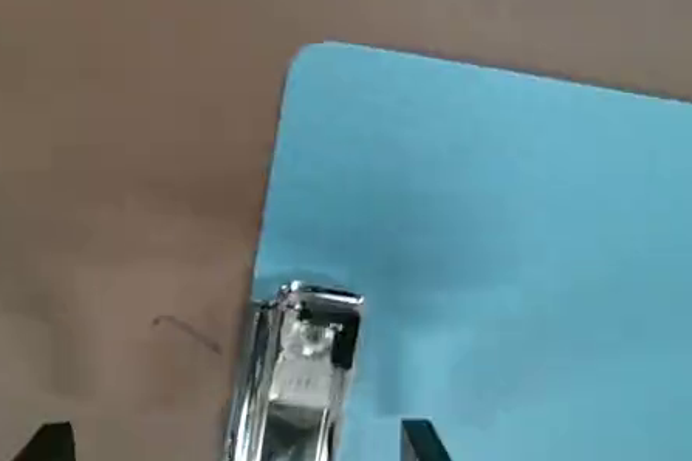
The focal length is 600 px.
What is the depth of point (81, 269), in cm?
15.7
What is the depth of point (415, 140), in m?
0.15
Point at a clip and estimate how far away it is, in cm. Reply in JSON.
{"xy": [298, 427], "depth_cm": 16.0}
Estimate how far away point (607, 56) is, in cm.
14.5
